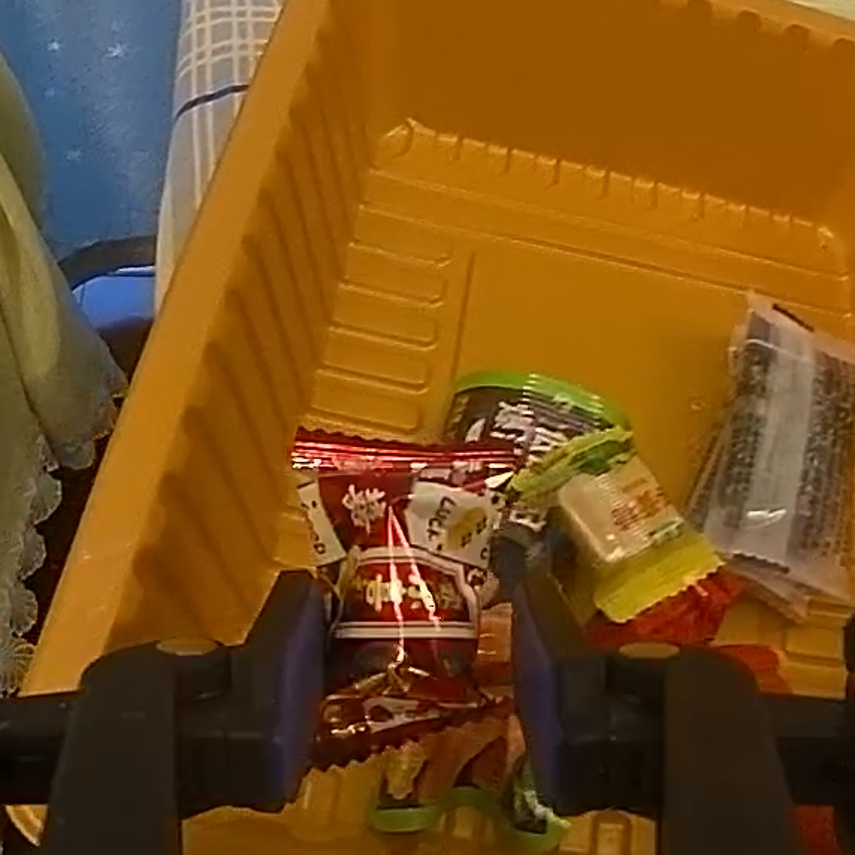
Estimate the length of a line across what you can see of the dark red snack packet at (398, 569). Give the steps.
Actual size ≈ 4.5 cm
Edges: (390, 748), (405, 442)
Apparent size = √((405 − 390)² + (748 − 442)²) = 306 px
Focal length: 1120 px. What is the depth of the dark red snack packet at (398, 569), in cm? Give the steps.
Distance from the camera = focal length × actual size ÷ apparent size = 1120 × 4.5 ÷ 306 = 16.5 cm
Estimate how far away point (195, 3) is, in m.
0.383
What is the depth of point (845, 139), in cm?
33.7
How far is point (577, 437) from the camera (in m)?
0.264
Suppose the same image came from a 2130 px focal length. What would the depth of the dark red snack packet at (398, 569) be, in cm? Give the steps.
Distance from the camera = focal length × actual size ÷ apparent size = 2130 × 4.5 ÷ 306 = 31.3 cm
